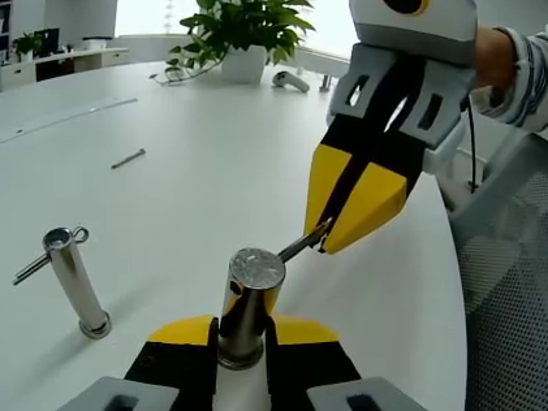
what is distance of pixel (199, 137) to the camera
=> about 35.4 cm
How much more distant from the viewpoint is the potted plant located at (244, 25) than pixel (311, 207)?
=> about 53.7 cm
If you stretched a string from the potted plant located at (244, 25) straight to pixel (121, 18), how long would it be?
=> about 367.6 cm
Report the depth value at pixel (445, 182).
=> about 127.7 cm
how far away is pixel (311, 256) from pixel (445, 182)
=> about 141.3 cm
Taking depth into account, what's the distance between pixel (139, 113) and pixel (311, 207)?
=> about 39.4 cm
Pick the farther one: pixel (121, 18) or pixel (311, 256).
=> pixel (121, 18)
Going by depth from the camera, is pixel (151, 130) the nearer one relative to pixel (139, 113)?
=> yes
